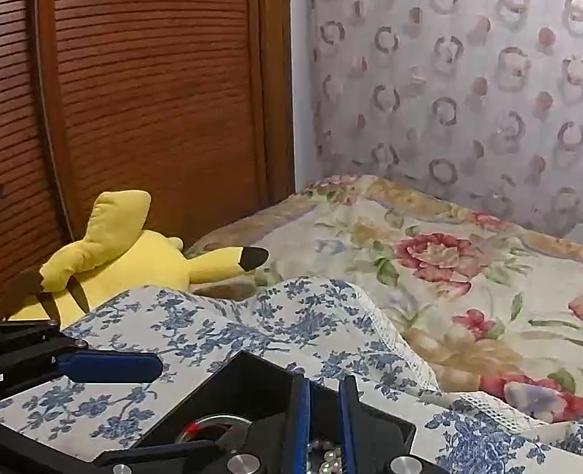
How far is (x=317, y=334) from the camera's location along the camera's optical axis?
0.68m

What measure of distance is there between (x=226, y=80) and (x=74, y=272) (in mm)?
785

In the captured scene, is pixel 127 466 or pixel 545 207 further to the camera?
pixel 545 207

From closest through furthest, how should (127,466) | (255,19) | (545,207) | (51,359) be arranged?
(127,466), (51,359), (255,19), (545,207)

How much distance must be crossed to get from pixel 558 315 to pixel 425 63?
1.47 meters

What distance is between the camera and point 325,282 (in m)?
0.81

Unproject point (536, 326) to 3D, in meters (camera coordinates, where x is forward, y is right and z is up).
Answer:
(0.741, 0.540, -0.185)

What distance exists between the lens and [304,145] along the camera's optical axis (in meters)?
2.33

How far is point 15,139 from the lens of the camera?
2.304 feet

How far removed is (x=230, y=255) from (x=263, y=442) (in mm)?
676

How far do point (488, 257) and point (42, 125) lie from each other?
1195 millimetres

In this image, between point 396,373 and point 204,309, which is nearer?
point 204,309

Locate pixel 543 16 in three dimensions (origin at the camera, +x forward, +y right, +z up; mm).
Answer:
(1352, 1111, 1074)

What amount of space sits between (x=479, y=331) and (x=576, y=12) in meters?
1.62

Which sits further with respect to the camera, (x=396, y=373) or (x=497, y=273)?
(x=497, y=273)

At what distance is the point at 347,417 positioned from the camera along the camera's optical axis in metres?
0.09

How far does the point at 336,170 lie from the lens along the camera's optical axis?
233.6cm

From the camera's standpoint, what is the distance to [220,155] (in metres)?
1.21

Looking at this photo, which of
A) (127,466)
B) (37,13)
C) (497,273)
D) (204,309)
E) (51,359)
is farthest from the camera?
(497,273)

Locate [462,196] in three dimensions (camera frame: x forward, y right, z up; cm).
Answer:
(193.9, 88.8, 22.9)

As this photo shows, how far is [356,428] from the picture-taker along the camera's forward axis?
0.286 feet

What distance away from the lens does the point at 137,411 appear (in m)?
0.28

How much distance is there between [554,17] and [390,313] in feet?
5.37
